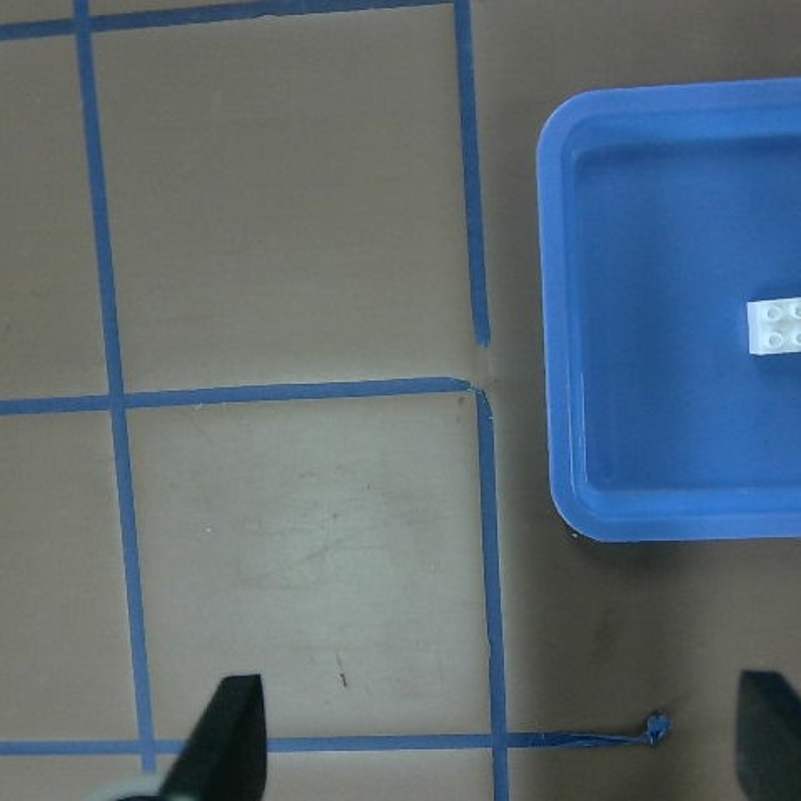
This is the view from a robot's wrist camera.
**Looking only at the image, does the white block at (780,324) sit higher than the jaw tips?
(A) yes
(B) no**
A

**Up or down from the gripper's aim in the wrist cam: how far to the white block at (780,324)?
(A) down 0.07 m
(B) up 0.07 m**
B

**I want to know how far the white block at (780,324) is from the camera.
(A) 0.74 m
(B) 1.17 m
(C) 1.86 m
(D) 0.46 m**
D

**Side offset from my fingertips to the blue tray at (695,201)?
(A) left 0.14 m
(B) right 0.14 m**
B

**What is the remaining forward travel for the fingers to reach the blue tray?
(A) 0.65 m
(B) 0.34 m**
B

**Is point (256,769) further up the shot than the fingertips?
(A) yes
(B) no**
B

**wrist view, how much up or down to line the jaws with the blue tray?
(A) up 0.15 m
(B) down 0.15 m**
A

